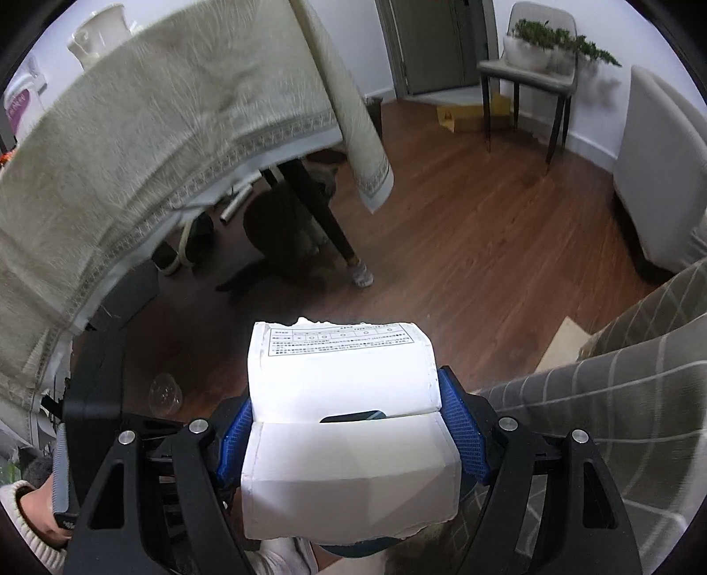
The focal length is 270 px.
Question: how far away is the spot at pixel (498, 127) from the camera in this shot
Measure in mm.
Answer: Looks like 1103 millimeters.

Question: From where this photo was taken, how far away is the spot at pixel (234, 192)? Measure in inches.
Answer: It's about 48.9 inches away.

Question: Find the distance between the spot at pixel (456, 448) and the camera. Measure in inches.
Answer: Roughly 3.1 inches from the viewpoint.

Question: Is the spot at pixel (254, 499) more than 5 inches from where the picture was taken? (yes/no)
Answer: no

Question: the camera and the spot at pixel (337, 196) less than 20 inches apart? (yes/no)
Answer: no

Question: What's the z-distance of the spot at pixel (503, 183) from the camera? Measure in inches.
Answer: Around 34.1 inches.

